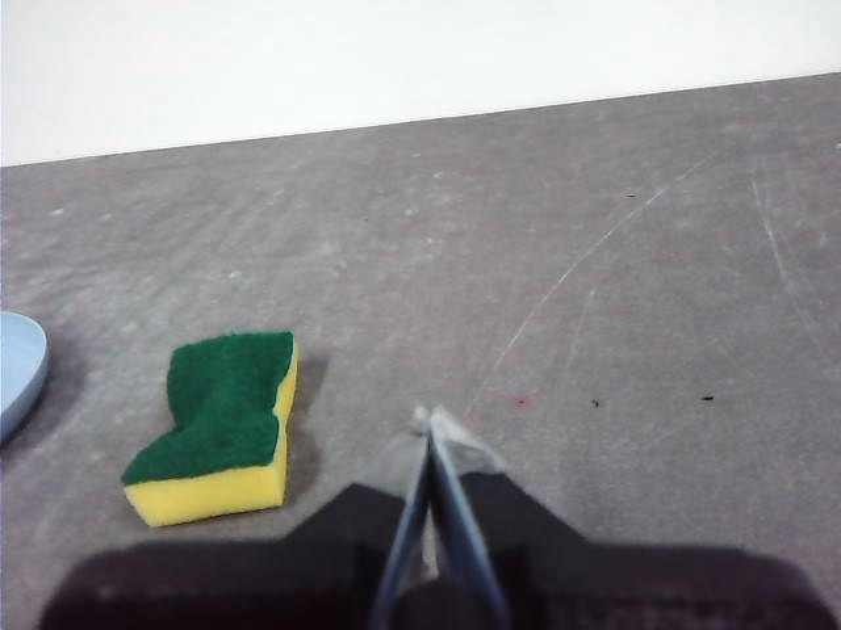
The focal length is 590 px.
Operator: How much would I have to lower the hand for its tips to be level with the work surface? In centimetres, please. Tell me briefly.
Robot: The fingertips are 12.3 cm off the work surface.
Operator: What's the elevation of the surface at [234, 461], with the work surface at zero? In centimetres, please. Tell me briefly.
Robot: Measured up from the work surface, the surface at [234, 461] is at 3.1 cm.
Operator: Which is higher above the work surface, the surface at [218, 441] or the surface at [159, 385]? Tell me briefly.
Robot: Of the surface at [218, 441] and the surface at [159, 385], the surface at [218, 441] is higher.
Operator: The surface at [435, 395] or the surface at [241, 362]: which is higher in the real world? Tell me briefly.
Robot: Of the surface at [435, 395] and the surface at [241, 362], the surface at [241, 362] is higher.
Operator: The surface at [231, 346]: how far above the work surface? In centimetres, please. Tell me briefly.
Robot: The surface at [231, 346] is 3.8 cm above the work surface.
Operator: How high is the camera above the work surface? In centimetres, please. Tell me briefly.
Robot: The lens's height over the work surface is 21.5 cm.
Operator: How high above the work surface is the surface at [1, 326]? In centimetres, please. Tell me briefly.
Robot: Measured up from the work surface, the surface at [1, 326] is at 2.5 cm.
